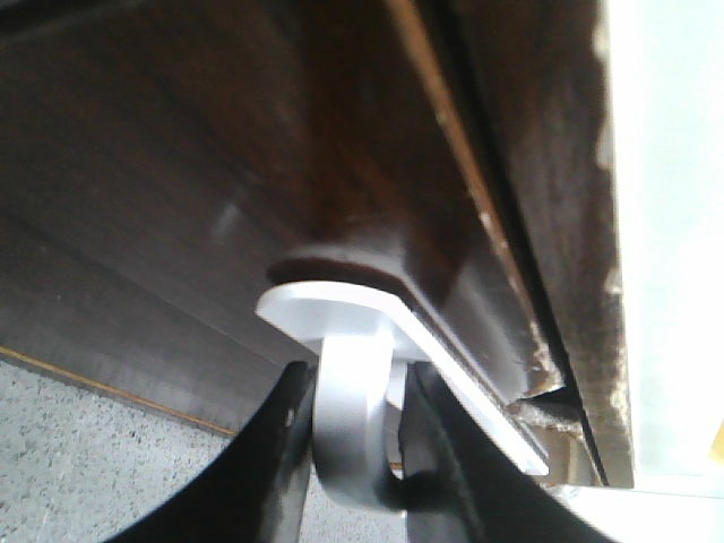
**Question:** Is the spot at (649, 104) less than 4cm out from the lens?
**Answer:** no

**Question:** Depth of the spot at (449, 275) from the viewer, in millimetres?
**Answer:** around 97mm

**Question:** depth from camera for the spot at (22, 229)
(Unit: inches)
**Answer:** around 4.1in

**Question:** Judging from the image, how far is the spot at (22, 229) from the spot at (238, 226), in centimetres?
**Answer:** around 4.4cm

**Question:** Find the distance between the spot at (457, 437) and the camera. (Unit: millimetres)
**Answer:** around 87mm

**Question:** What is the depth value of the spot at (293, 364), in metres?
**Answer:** around 0.112m

